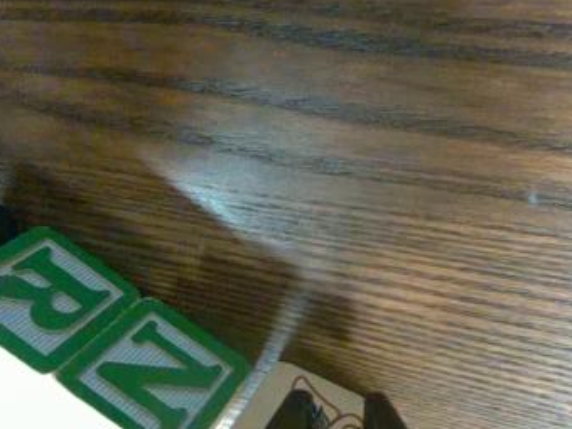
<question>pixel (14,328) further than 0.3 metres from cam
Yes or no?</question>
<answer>No.</answer>
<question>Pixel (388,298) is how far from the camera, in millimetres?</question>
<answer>101 millimetres.</answer>
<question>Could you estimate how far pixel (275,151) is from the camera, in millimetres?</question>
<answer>98 millimetres.</answer>
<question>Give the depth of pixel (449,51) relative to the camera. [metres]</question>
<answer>0.078 metres.</answer>
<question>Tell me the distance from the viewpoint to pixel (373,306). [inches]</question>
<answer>4.1 inches.</answer>
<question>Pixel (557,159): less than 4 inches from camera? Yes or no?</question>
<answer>Yes.</answer>
